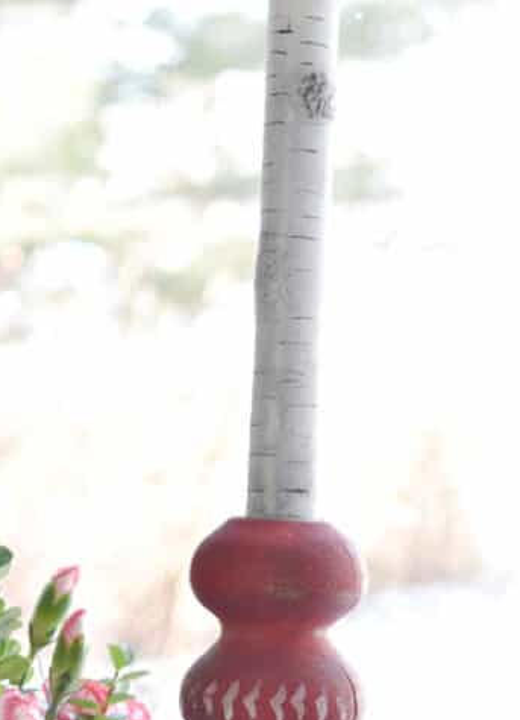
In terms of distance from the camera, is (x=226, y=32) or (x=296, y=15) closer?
(x=296, y=15)

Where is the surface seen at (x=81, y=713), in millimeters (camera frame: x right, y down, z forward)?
(-85, 167, 943)

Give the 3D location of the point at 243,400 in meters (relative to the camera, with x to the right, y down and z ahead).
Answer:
(-0.01, 0.02, 1.07)

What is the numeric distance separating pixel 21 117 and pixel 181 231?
0.13 m

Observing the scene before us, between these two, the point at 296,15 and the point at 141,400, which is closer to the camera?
the point at 296,15

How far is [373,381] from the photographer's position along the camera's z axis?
102 cm

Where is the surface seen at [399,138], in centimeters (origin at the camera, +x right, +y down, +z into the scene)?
(7, -11, 101)

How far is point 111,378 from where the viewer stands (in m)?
1.11

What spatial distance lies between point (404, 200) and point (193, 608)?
25cm

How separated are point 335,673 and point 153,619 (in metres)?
0.26

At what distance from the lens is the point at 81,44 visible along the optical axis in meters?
1.13

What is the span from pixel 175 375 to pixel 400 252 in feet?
0.50

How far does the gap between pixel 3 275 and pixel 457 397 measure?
302 mm

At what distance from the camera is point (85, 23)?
3.70 feet

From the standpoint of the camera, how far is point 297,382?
0.85 metres

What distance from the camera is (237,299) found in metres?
1.07

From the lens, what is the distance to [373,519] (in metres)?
1.02

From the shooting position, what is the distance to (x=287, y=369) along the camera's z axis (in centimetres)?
85

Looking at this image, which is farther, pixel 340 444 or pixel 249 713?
pixel 340 444

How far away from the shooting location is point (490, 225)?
0.98 metres

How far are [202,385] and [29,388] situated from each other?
0.12 meters
